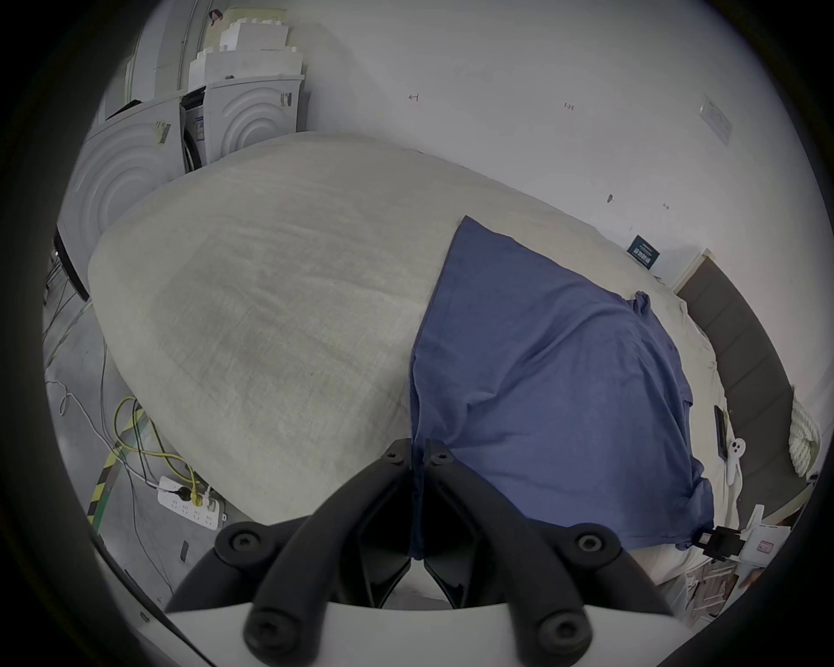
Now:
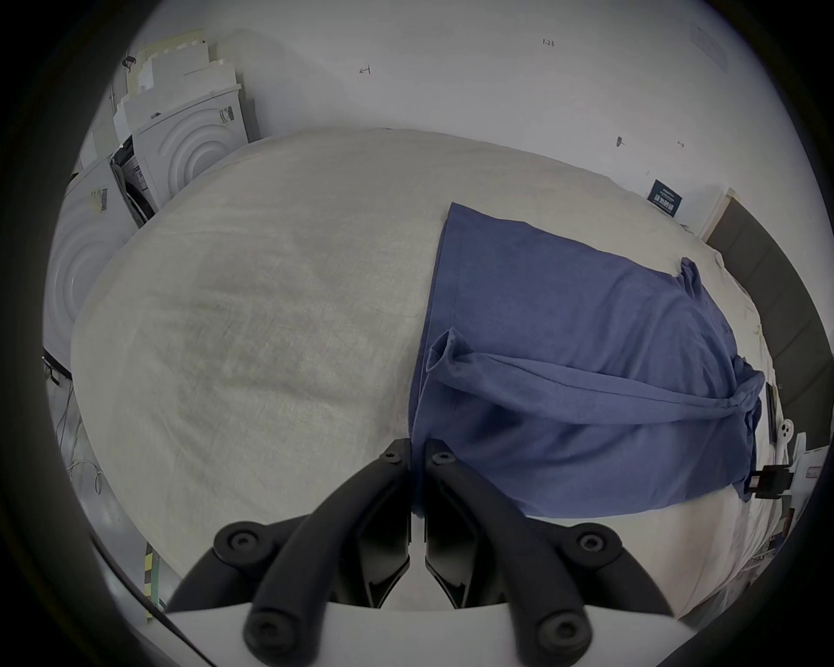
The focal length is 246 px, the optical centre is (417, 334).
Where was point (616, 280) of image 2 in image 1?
[570, 284]
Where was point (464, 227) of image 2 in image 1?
[470, 231]
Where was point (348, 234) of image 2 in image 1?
[395, 217]
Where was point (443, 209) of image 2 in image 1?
[458, 219]
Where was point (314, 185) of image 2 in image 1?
[367, 181]
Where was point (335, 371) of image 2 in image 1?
[387, 281]
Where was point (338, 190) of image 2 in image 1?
[386, 189]
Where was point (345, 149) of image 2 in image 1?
[387, 160]
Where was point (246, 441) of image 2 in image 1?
[319, 305]
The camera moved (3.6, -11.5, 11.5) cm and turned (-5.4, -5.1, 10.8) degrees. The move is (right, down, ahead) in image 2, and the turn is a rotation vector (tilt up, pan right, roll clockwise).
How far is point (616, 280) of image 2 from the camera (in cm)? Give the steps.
Same point in image 1: (570, 284)
Lens distortion: too large to triangulate
Depth ≈ 24.5 cm
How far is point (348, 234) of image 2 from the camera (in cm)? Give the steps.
Same point in image 1: (395, 217)
Lens distortion: too large to triangulate
Depth ≈ 26.7 cm
